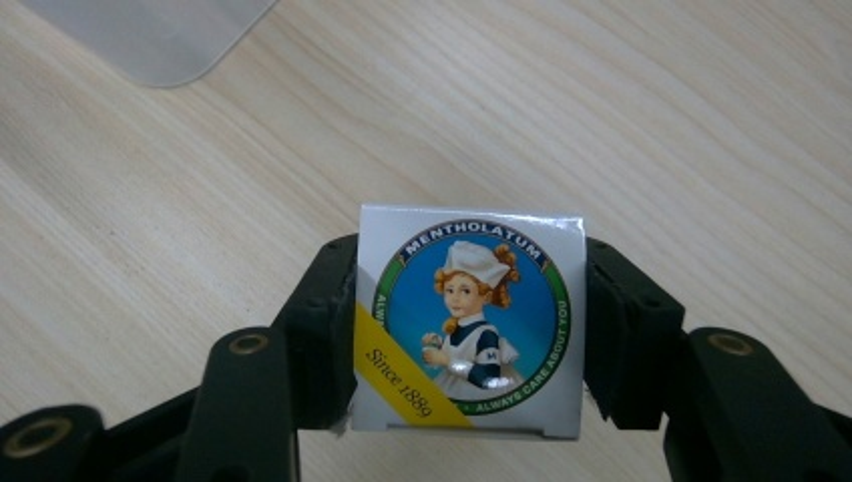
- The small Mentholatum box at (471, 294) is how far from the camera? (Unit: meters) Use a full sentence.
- The distance between the lens and the small Mentholatum box at (471, 294) is 0.085 m.
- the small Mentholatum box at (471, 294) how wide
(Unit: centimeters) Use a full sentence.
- The physical width of the small Mentholatum box at (471, 294) comes out to 4.4 cm.
